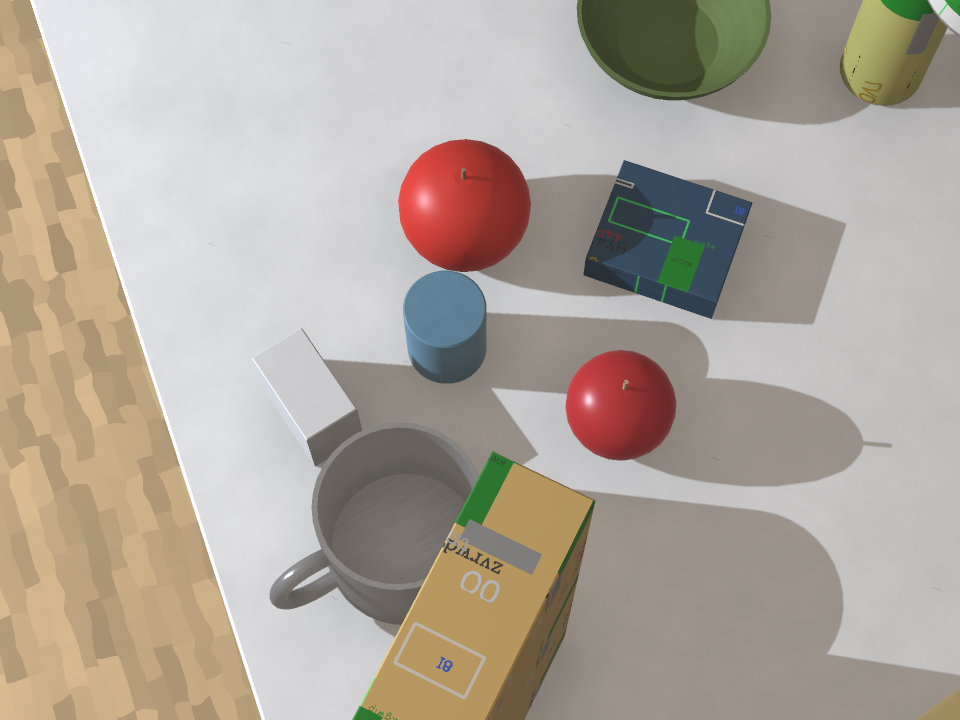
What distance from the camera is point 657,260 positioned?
38.63 inches

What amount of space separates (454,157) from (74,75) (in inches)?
10.85

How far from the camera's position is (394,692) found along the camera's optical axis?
2.092 feet

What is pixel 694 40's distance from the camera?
1062 mm

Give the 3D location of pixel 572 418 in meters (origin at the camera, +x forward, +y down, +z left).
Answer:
(0.935, 0.033, -0.053)

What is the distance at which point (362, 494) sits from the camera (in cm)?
95.4

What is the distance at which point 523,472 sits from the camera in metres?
0.669

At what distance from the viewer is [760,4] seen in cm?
103.8

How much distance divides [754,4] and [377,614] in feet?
1.491

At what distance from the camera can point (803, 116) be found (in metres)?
1.047

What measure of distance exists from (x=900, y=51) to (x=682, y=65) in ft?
0.464

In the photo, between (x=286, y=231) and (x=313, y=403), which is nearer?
(x=313, y=403)

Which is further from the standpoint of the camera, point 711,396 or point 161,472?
point 161,472

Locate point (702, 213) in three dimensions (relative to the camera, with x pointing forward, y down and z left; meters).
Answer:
(0.992, -0.089, -0.135)

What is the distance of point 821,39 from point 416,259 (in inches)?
12.00

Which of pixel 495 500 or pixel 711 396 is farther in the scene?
pixel 711 396

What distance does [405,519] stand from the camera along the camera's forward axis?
94.9cm
